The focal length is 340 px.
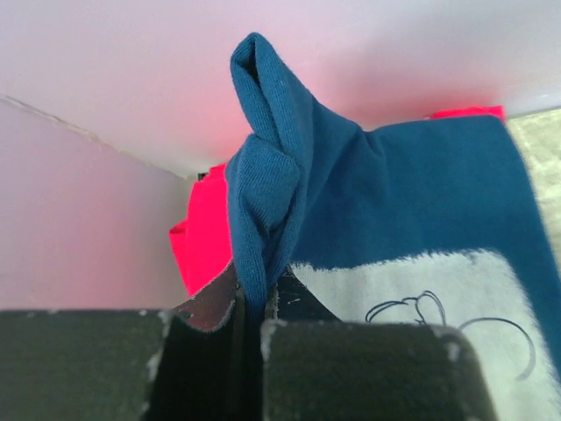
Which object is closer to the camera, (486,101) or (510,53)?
(510,53)

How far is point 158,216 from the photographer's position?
1.109 ft

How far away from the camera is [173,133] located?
11.08 inches

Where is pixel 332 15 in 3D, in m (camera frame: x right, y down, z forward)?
(0.025, -0.094, 0.162)

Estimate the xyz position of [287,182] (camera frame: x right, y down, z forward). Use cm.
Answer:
(0.3, -0.9, 10.0)

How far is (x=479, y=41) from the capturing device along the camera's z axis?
18.2 cm

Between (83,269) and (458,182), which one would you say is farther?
(83,269)

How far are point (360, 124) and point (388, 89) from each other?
49 mm

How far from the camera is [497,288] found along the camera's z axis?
0.626ft

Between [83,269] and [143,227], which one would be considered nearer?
[83,269]

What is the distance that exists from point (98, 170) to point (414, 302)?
0.847ft

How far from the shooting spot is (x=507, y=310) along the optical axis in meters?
0.19

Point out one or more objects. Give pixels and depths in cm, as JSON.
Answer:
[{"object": "red shirt", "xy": [200, 241], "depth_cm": 29.4}, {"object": "navy shirt", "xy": [421, 193], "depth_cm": 20.7}]

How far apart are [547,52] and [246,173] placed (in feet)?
0.67

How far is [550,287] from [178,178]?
0.33 metres

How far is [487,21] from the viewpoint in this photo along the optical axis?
0.551 ft

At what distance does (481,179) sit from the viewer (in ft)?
0.68

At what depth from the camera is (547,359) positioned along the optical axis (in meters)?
0.18
